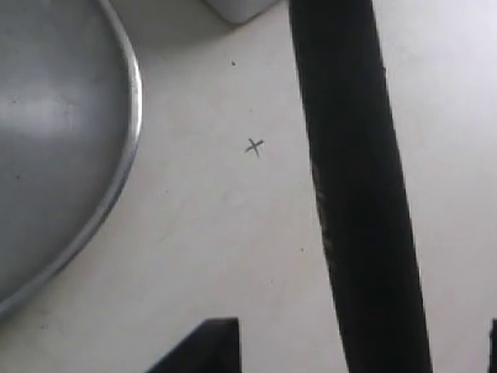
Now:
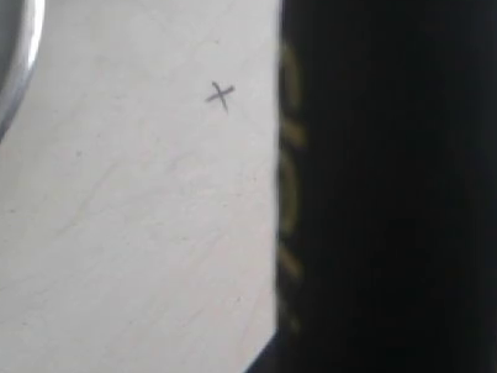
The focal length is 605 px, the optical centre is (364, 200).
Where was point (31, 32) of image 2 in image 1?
[136, 119]
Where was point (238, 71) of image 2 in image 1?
[265, 128]
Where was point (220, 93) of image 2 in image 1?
[253, 145]
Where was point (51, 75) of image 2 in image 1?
[147, 144]
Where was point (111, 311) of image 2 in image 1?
[192, 288]
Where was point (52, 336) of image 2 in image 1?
[158, 304]
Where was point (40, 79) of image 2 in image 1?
[142, 147]
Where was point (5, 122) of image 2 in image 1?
[125, 176]
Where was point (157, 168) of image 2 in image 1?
[215, 197]
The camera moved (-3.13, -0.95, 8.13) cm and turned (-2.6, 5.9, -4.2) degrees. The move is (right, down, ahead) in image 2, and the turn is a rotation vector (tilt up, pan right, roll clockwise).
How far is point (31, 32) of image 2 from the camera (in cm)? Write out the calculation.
Match in image 1: (136, 119)
Lens distortion: small
Without the rotation = (136, 119) rotated by (2.6, -5.9, 4.2) degrees = (68, 67)
Parallax in x = 68 − 31 = 37 px
Pixels from centre = 68 − 364 = -296 px
Depth = (focal length × move right − pixels from centre × move ahead) ÷ parallax = (605 × (-3.13) − (-296) × 8.13) ÷ 37 = (-1893.65 − (-2406.48)) ÷ 37 = 512.83 ÷ 37 = 13.9 cm
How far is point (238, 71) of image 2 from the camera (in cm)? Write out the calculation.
Match in image 1: (265, 128)
Lens distortion: small
Without the rotation = (265, 128) rotated by (2.6, -5.9, 4.2) degrees = (206, 88)
Parallax in x = 206 − 238 = -32 px
Pixels from centre = 206 − 364 = -158 px
Depth = (focal length × move right − pixels from centre × move ahead) ÷ parallax = (605 × (-3.13) − (-158) × 8.13) ÷ (-32) = (-1893.65 − (-1284.54)) ÷ (-32) = -609.11 ÷ (-32) = 19.0 cm
